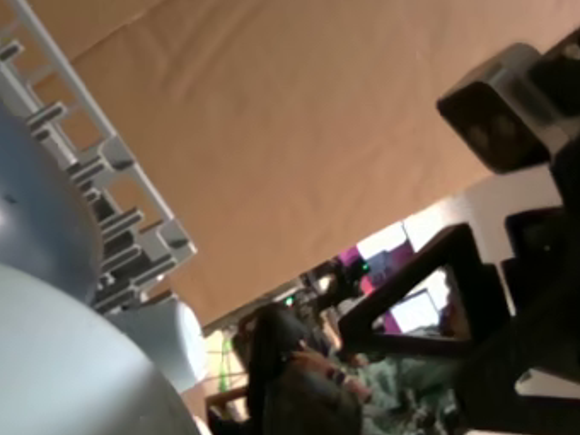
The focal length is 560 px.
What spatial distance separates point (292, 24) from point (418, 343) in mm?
492

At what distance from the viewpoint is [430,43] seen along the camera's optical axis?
0.667 meters

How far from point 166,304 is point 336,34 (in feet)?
1.305

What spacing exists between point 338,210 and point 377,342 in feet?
1.794

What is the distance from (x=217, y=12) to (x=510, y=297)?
0.486 meters

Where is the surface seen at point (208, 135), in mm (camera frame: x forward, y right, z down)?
(667, -101, -100)

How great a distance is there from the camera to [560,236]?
0.209 m

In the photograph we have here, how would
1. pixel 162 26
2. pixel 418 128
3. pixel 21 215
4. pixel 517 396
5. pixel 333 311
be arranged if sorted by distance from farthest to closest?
pixel 333 311, pixel 418 128, pixel 162 26, pixel 517 396, pixel 21 215

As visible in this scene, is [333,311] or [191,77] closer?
[191,77]

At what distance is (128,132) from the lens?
2.116 feet

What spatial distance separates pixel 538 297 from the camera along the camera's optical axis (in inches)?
8.01

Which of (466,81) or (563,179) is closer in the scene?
(563,179)

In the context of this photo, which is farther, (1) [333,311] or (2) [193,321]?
(1) [333,311]

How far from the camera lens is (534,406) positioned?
0.194 m

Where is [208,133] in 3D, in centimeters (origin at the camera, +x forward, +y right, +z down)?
(66.6, -10.0, -10.2)

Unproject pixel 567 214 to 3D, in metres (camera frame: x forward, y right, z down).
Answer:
(0.209, 0.094, -0.001)

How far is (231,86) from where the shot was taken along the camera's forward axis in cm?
64.3

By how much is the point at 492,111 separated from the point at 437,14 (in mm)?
479

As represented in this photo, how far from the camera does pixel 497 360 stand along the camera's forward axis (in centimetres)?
19.8

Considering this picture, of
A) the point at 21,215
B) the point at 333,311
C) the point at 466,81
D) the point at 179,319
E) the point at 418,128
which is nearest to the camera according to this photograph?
the point at 21,215

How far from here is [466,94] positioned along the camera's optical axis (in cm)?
22.7

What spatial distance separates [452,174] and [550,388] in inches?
22.95

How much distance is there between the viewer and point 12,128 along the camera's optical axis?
0.164 metres
